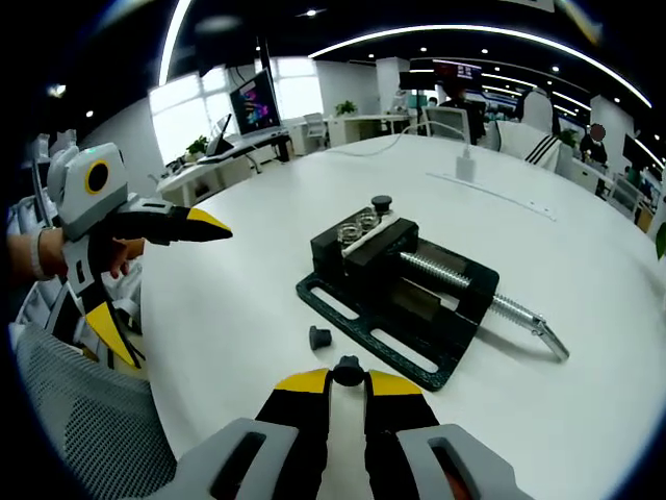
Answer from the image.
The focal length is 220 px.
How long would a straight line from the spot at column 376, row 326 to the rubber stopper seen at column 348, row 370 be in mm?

Straight line: 54mm.

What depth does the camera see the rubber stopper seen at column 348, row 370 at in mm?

Roughly 112mm from the viewpoint.

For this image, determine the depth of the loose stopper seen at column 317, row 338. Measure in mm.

I'd say 149mm.

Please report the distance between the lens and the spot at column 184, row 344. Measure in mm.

Roughly 160mm.

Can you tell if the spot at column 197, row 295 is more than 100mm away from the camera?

Yes.

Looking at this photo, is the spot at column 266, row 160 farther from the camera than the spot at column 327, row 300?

Yes.

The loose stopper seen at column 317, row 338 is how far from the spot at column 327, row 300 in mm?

I get 44mm.

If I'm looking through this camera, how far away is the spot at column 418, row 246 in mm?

It's roughly 193mm from the lens.

